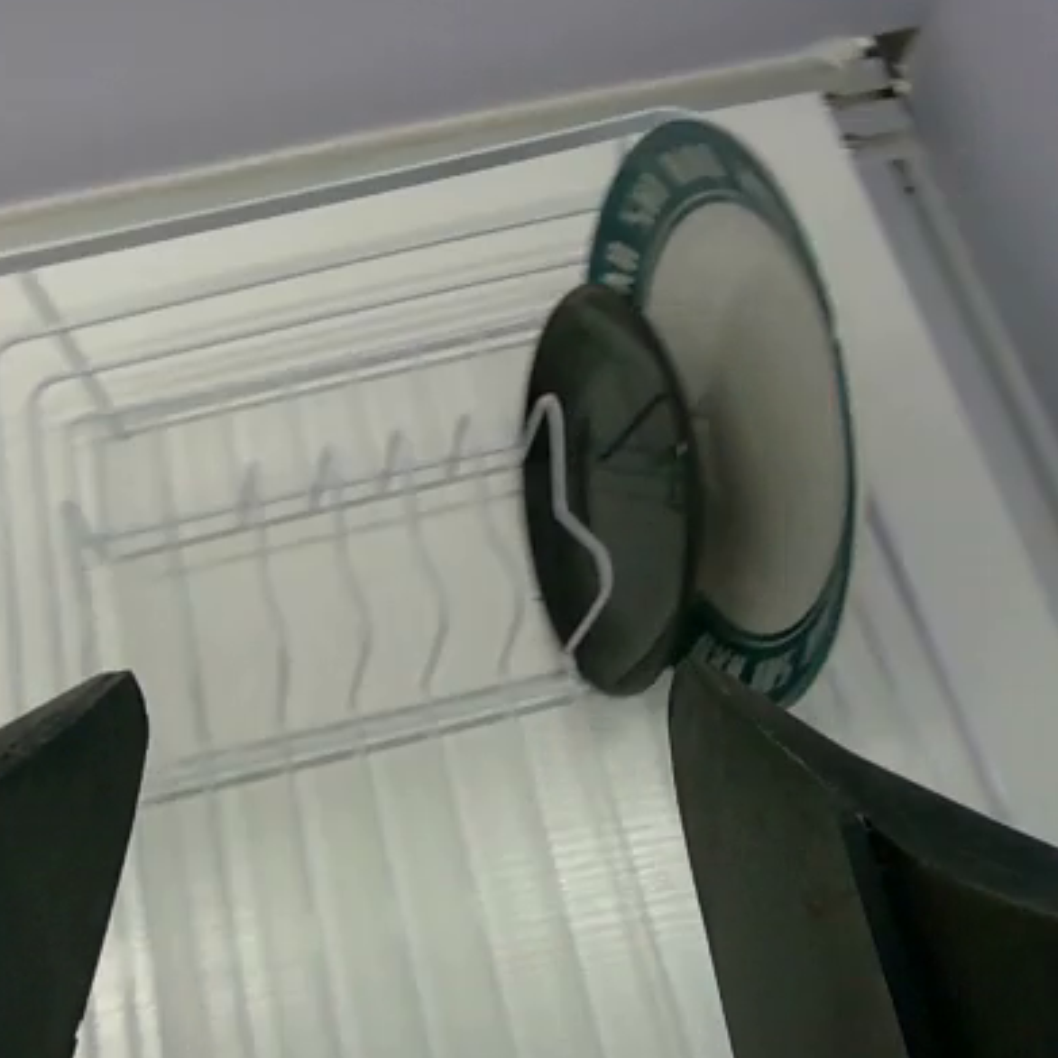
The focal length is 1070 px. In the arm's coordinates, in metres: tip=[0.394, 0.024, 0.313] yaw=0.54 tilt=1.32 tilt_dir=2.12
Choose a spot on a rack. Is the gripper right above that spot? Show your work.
Rack: pixel (285, 607)
Going straight down, the gripper lands at: (479, 923)
Gap right in the image: about -0.081 m
Gap up in the image: about 0.130 m
Image right, in the arm's axes = (cos(yaw), sin(yaw)) = (cos(0.54), sin(0.54)) = (0.858, 0.514)
Image up, in the arm's axes = (-sin(yaw), cos(yaw)) = (-0.514, 0.858)
Move = gap right * image right + gap up * image up = -0.081 * (0.858, 0.514) + 0.130 * (-0.514, 0.858) = (-0.136, 0.070) m
Target = tip + move = (0.394, 0.024) + (-0.136, 0.070) = (0.258, 0.094) m
Distance to move = sqrt((-0.136)^2 + 0.070^2) = 0.153 m
Lined up (within 0.02 m)? 0.153 >= 0.02, so no
